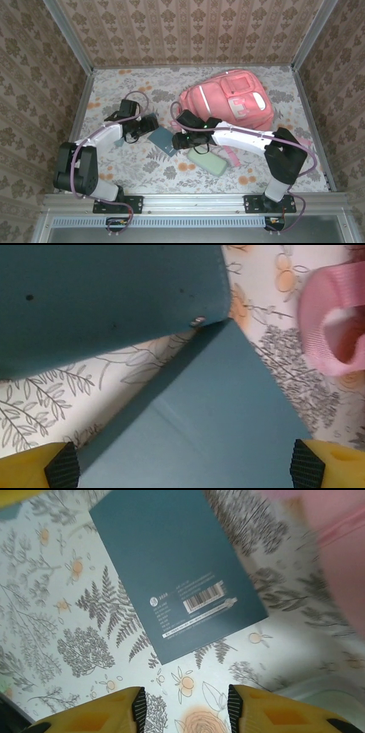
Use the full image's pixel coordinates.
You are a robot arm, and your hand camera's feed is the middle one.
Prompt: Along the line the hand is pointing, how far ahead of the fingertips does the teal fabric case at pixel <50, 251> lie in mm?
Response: The teal fabric case at pixel <50, 251>: 33 millimeters.

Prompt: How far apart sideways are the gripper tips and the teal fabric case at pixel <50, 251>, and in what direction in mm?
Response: 42 millimeters left, roughly.

